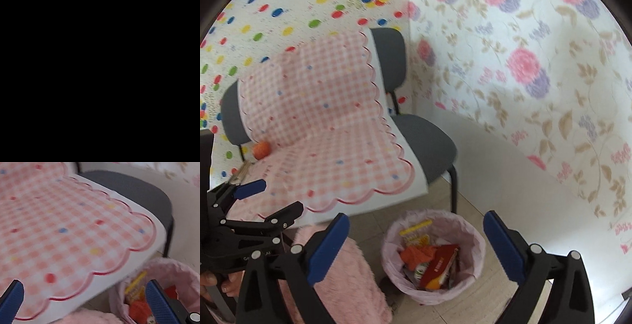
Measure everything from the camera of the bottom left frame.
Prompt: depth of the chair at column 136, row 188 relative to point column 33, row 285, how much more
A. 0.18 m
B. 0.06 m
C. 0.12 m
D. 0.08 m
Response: A. 0.18 m

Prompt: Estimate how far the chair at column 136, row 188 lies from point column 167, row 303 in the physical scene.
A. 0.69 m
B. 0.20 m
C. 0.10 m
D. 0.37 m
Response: D. 0.37 m

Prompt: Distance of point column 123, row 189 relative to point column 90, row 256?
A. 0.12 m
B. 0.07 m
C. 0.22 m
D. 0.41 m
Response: C. 0.22 m

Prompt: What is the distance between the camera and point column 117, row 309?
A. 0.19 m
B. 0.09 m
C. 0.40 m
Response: C. 0.40 m

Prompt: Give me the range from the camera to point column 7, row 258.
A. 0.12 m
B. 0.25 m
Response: B. 0.25 m

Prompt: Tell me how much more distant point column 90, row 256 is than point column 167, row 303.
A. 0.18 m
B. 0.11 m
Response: A. 0.18 m

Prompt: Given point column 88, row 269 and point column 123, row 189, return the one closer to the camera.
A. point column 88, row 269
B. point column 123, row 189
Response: A. point column 88, row 269

